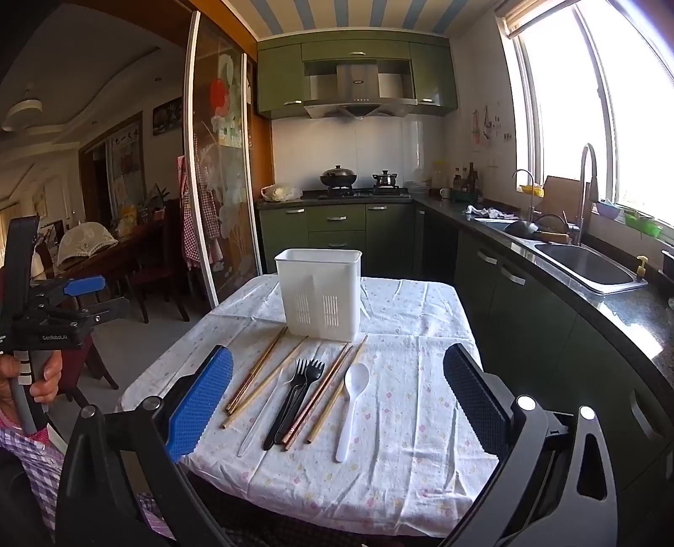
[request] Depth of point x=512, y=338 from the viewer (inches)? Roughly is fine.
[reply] Roughly 26 inches.
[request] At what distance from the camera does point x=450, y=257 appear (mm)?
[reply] Roughly 1265 millimeters.
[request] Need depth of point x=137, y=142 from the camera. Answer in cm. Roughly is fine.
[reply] Roughly 229 centimeters.
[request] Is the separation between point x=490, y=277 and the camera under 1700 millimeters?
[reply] Yes.
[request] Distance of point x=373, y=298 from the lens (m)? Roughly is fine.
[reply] Roughly 0.62 meters.
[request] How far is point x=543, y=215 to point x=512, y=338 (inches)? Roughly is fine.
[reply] Roughly 29 inches.
